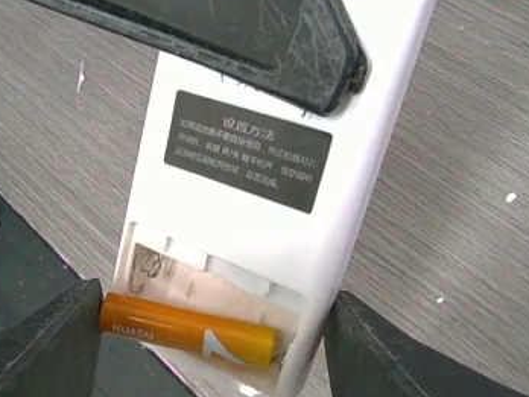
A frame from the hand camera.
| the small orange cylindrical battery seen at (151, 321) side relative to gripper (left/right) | left |
